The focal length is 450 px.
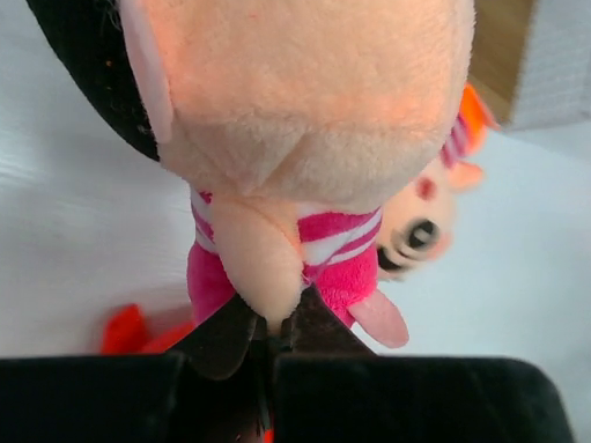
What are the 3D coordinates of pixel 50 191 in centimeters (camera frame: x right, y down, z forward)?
(-13.0, -1.6, 24.0)

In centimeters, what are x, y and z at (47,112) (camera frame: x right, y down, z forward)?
(-13.0, -5.7, 23.7)

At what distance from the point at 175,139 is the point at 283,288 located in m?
0.04

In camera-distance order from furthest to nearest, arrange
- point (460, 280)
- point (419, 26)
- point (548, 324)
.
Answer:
point (548, 324), point (460, 280), point (419, 26)

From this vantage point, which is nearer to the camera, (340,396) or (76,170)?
(340,396)

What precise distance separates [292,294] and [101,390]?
0.07 m

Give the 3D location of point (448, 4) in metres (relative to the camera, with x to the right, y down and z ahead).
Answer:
(0.027, -0.039, 0.080)

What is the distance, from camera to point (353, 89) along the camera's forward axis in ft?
0.26

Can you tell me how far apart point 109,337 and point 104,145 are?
0.11 meters

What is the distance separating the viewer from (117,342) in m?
0.25

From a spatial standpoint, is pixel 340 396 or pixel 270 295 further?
pixel 270 295

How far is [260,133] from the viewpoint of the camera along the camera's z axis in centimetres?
8.1

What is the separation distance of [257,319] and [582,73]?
0.56 metres

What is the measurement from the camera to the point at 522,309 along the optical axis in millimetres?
460

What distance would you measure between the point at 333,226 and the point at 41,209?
0.19m

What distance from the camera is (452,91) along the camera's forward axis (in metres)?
0.09

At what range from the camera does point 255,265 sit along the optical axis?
0.10m

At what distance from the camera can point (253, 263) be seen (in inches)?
3.90

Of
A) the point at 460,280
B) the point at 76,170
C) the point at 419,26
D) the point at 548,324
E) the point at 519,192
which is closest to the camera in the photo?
the point at 419,26

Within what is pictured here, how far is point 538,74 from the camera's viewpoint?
45.7 cm

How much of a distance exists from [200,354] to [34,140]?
0.688ft

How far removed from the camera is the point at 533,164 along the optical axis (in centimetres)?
46.0
